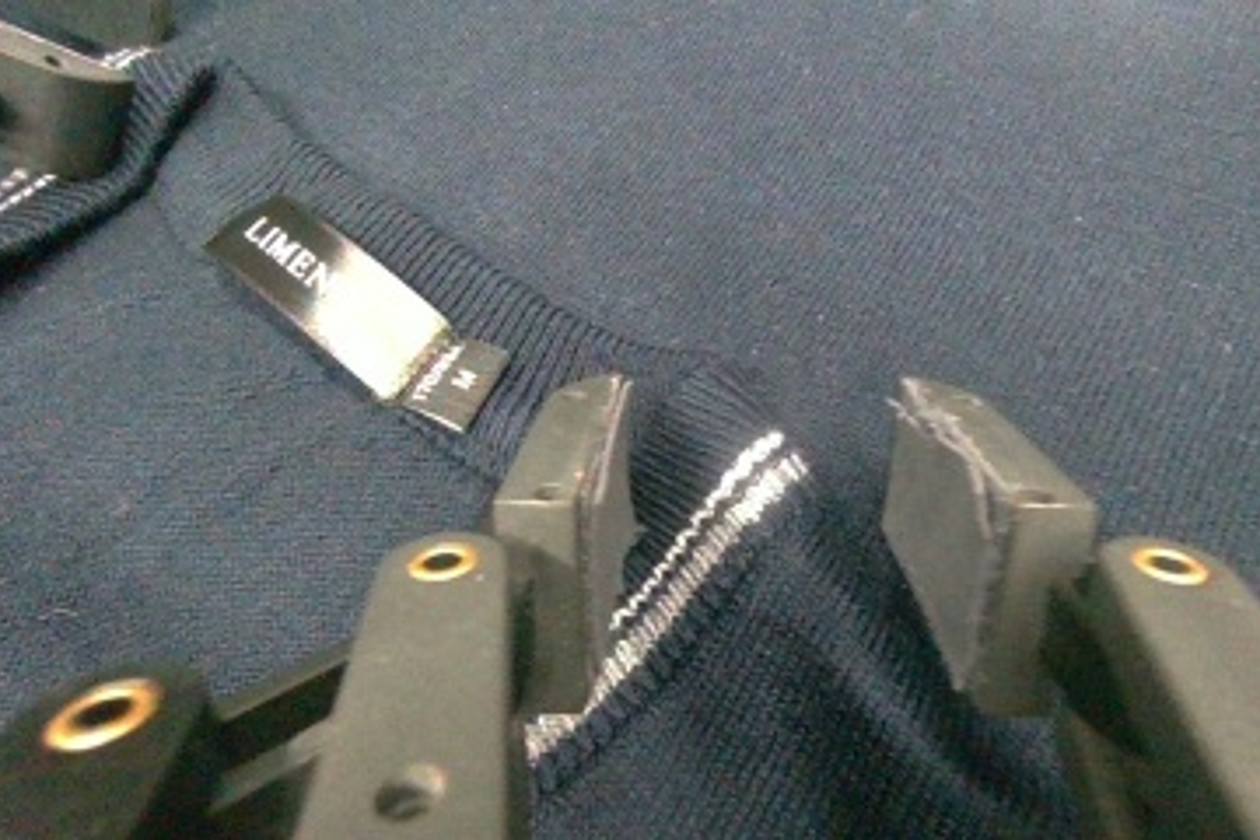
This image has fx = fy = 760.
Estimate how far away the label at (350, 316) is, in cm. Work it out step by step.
Actual size ≈ 1.5 cm
Endpoints: (325, 351), (385, 269)
Apparent size = √((385 - 325)² + (351 - 269)²) = 102 px
Depth = focal length × actual size / apparent size = 760 × 1.5 / 102 = 11.2 cm
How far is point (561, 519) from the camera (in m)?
0.07
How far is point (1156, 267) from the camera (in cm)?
10.3
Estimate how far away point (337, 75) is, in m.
0.16
